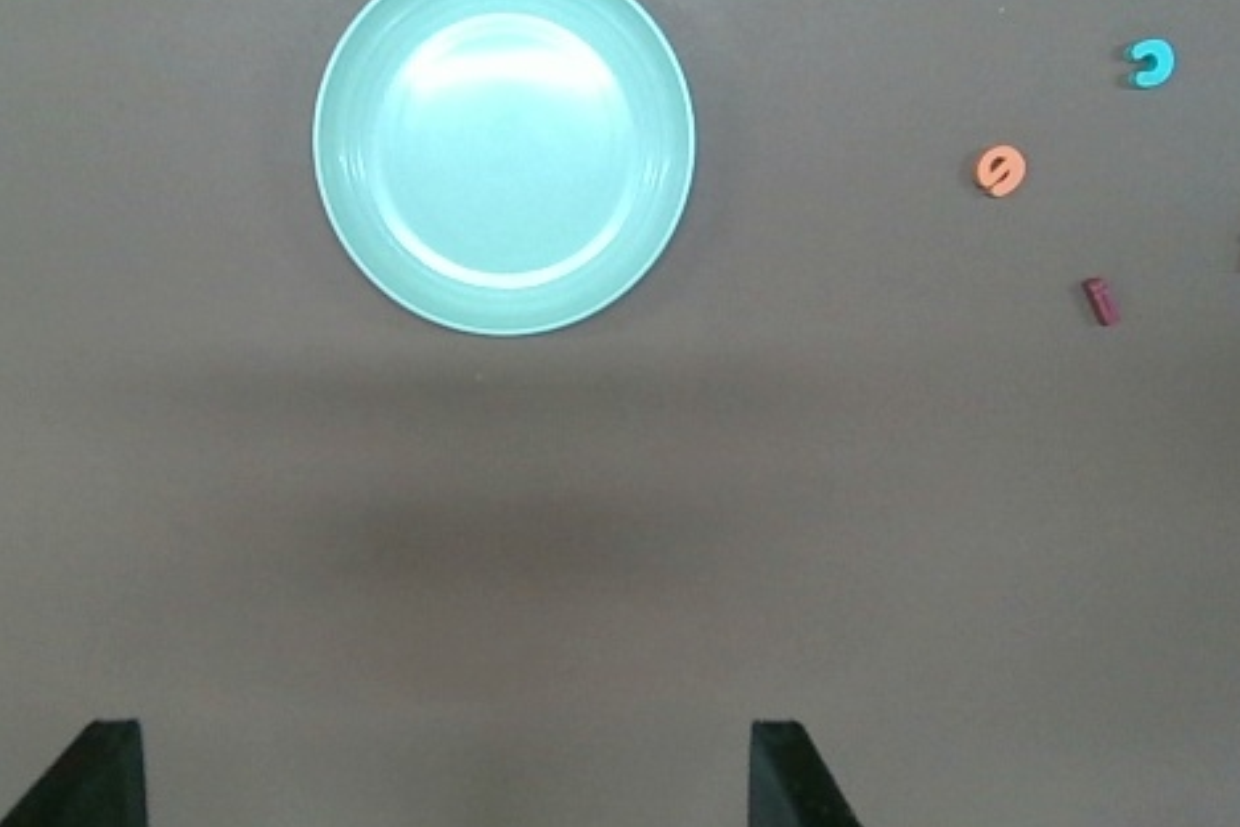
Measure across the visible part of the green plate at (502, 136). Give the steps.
Real span ≈ 19.6 cm
Opposite edges: (313, 141), (692, 141)
Span in the image = 692 - 313 = 379 px
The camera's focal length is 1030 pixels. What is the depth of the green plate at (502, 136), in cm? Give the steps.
Depth = focal length × real span / span in the image = 1030 × 19.6 / 379 = 53.3 cm
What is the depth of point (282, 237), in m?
0.56
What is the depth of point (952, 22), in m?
0.54
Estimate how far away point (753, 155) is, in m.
0.56
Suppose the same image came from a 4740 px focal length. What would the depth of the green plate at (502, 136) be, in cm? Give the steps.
Depth = focal length × real span / span in the image = 4740 × 19.6 / 379 = 245.1 cm
